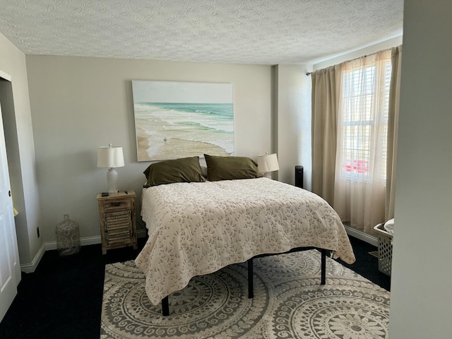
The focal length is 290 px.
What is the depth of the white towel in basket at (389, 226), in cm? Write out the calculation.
Edges: (392, 218), (391, 234)
Real span ~ 16.2 cm
Apparent span = sqrt((392 - 391)**2 + (234 - 218)**2) = 16 px
Depth = focal length * real span / apparent span = 290 * 16.2 / 16 = 293.6 cm
